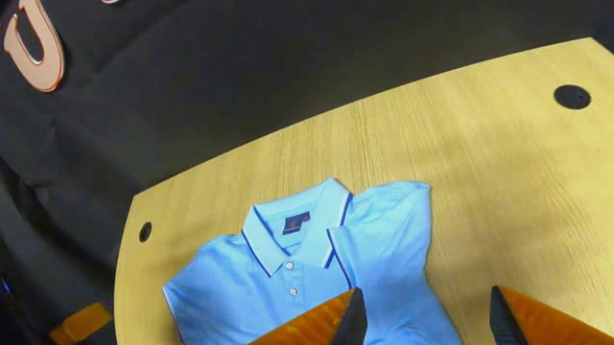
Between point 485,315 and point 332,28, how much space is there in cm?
39.2

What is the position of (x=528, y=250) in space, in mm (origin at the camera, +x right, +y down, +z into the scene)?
(196, 87, 220)

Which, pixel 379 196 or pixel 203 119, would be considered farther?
pixel 203 119

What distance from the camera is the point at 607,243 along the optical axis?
171 millimetres

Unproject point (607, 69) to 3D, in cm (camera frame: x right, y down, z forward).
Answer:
(41.3, -17.7, 25.6)

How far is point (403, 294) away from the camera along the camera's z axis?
0.853ft

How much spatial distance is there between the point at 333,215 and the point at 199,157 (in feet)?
1.148

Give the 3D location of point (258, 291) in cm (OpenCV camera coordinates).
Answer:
(-7.0, 16.1, 34.9)

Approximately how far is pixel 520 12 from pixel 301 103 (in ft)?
1.166

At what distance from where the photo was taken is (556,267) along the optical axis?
0.194 m

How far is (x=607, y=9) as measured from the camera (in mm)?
224

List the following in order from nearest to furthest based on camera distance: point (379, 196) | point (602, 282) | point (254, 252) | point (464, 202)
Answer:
point (602, 282), point (464, 202), point (379, 196), point (254, 252)

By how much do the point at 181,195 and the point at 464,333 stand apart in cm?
54.0

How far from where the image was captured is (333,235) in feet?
1.107

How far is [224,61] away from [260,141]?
0.187 metres

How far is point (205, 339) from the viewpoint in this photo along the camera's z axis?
1.161 feet

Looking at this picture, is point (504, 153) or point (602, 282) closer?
point (602, 282)

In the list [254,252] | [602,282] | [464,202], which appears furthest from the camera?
[254,252]

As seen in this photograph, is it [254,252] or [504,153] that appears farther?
[254,252]

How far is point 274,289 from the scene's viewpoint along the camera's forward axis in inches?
13.58

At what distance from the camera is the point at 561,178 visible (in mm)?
234

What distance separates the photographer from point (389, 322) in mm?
251

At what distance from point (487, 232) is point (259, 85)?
0.366 metres
